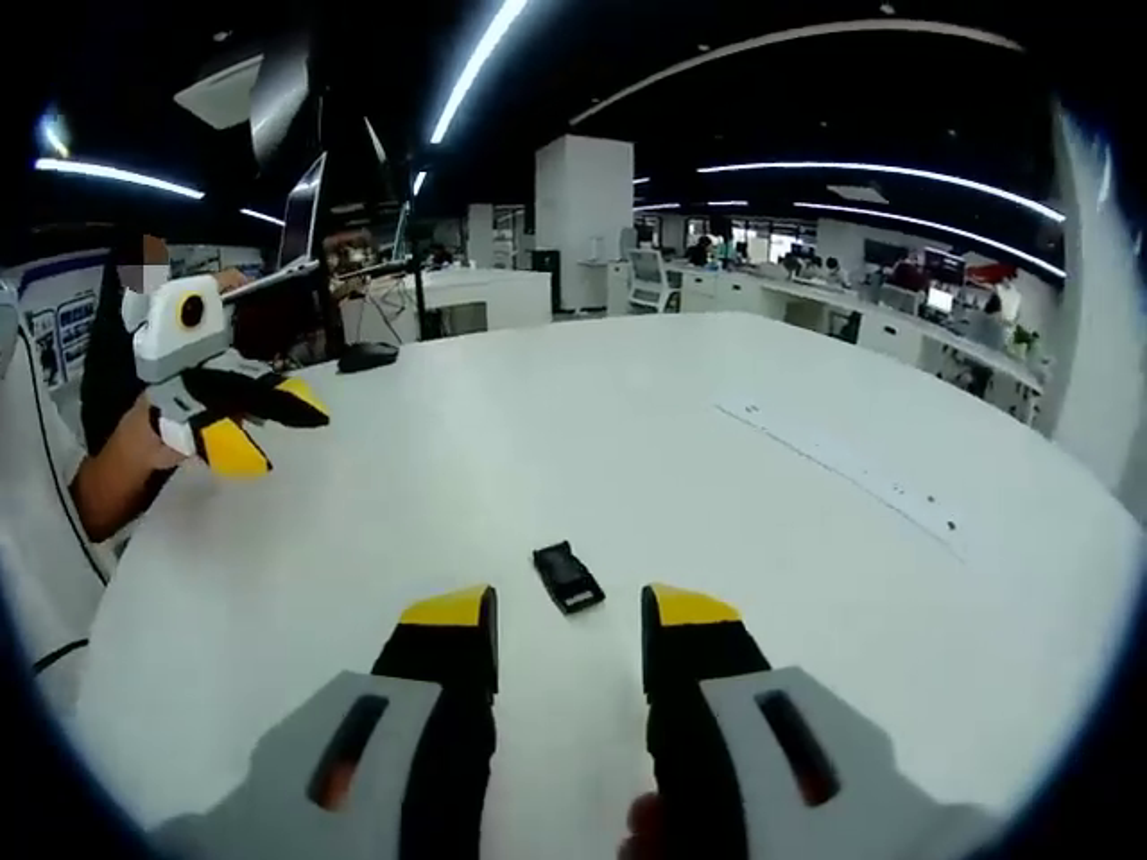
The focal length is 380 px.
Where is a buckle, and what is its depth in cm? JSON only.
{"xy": [567, 576], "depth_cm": 17.1}
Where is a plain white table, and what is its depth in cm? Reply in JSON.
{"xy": [592, 430], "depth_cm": 31.4}
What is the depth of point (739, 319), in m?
0.807
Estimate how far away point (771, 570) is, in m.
0.170
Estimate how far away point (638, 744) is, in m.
0.099
